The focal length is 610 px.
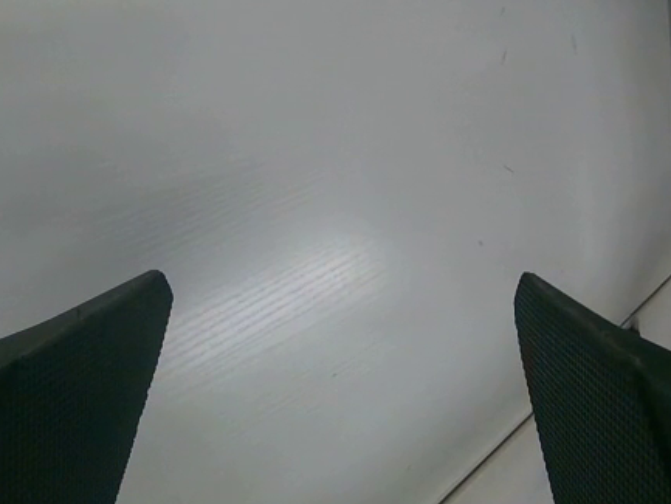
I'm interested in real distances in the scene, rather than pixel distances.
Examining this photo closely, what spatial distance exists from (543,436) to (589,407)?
0.095 feet

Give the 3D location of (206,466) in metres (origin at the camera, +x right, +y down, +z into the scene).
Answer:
(-0.074, 0.123, 0.363)

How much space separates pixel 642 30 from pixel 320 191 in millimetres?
496

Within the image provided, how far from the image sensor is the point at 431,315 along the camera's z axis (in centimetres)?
47.8

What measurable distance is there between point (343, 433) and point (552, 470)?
0.325 metres

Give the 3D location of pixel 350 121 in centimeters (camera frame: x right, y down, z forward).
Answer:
(1.0, -8.6, 39.9)

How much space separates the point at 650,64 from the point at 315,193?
0.513 metres

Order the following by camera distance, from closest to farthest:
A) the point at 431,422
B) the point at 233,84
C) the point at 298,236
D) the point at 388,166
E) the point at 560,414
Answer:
1. the point at 560,414
2. the point at 233,84
3. the point at 298,236
4. the point at 388,166
5. the point at 431,422

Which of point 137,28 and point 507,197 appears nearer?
point 137,28

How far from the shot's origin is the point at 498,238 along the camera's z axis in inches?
20.62

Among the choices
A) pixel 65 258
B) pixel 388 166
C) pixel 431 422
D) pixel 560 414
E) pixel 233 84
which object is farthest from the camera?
pixel 431 422

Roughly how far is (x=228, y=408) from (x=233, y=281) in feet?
0.249

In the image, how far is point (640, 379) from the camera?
8.3 cm

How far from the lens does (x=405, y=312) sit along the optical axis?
0.458m

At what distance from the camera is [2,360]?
0.305 feet

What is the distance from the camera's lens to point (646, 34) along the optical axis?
66.9cm

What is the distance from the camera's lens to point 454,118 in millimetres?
467

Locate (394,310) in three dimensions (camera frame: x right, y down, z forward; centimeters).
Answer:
(4.4, 4.3, 45.0)

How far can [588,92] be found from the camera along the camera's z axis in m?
0.596

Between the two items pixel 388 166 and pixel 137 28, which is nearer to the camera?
pixel 137 28

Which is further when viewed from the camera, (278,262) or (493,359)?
(493,359)

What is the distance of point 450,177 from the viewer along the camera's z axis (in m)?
0.472

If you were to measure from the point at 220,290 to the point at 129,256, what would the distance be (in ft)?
0.190
